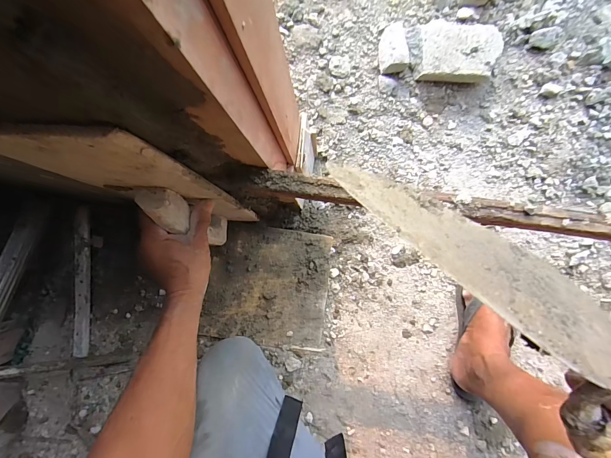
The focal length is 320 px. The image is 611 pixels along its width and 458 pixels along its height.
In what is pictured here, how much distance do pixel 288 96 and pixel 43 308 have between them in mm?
720

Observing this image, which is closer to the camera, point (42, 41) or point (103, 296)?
point (42, 41)

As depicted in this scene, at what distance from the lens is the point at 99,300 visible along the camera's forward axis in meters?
0.68

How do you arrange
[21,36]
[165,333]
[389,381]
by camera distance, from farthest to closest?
[389,381], [165,333], [21,36]

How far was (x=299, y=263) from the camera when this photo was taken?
65.0 cm

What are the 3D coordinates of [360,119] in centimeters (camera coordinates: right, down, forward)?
(11.6, -23.2, 66.9)

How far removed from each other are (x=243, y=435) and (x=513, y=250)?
444 millimetres

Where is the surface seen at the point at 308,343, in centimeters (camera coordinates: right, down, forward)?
(0.6, 23.7, 65.4)

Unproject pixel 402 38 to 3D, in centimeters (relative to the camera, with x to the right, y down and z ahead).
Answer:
(19.8, -39.0, 64.3)

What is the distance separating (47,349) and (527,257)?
880 mm

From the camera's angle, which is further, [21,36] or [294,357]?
[294,357]

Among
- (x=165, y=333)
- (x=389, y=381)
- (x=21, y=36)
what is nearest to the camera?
(x=21, y=36)

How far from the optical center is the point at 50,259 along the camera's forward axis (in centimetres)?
68.5

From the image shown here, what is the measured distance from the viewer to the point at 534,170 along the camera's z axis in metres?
0.65

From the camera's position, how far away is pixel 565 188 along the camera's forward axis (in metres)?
0.64

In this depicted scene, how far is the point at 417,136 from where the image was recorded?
0.67m

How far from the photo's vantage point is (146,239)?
0.39 metres

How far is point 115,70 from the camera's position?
0.488 feet

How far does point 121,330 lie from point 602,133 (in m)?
1.09

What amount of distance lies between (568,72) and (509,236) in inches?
14.27

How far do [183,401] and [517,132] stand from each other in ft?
2.51

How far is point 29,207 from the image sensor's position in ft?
2.11

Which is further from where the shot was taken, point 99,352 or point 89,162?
point 99,352
